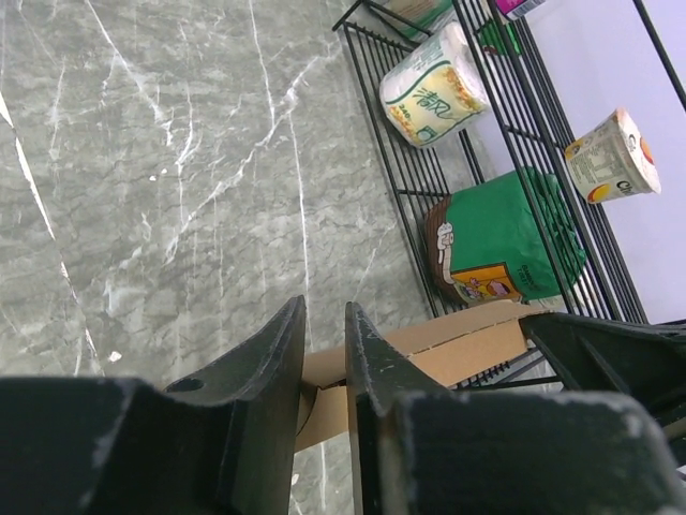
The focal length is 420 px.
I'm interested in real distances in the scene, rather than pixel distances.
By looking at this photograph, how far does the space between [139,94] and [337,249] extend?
0.195 metres

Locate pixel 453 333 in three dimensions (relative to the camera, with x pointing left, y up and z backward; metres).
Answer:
(-0.058, -0.037, -0.215)

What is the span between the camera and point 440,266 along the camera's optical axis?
0.417 m

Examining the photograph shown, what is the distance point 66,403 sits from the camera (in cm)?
3.3

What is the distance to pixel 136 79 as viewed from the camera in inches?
11.89

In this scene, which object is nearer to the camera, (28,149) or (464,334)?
(464,334)

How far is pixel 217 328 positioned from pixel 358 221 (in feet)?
0.593

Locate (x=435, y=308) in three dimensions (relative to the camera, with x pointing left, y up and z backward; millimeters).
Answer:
(-96, -49, -428)

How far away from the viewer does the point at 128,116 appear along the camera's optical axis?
11.37 inches

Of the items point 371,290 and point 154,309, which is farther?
point 371,290

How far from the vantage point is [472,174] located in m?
0.586

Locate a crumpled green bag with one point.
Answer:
[515, 230]

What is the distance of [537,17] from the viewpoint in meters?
0.609

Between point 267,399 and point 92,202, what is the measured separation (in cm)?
23.8

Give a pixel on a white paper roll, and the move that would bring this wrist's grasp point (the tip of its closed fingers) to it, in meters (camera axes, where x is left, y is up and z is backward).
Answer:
(434, 90), offset (-0.100, 0.190, -0.276)

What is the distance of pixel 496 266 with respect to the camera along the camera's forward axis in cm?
37.9

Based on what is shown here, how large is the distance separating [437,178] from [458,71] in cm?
13.1

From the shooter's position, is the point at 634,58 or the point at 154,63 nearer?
the point at 154,63

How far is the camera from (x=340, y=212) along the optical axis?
39.4 cm
